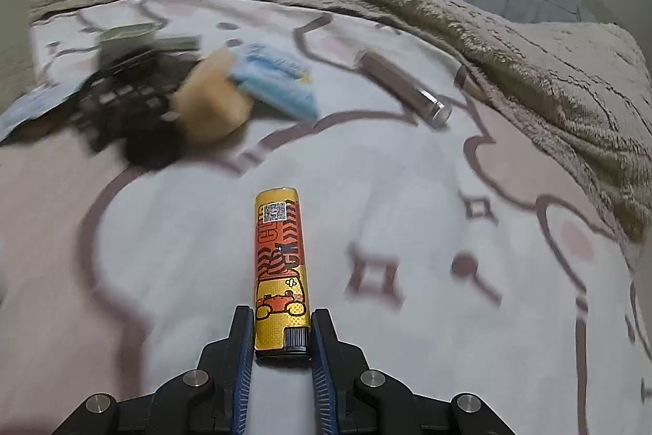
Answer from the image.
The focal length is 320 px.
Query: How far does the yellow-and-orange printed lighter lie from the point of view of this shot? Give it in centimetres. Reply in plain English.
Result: It's about 12.3cm away.
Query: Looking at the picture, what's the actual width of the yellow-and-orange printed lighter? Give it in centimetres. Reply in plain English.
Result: About 2.0cm.
